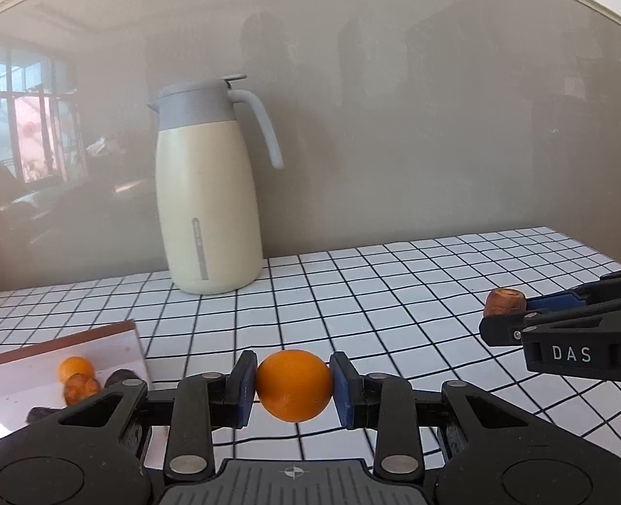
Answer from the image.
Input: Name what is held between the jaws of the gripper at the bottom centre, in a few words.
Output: an orange ball
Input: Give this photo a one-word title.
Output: Gripped
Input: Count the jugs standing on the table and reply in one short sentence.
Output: There is one jug on the table.
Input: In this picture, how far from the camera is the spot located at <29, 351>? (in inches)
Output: 10.2
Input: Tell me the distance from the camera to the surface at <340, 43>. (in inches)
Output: 19.9
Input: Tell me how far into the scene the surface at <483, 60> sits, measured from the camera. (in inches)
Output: 21.3
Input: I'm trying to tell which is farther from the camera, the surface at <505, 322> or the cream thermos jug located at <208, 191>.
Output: cream thermos jug located at <208, 191>
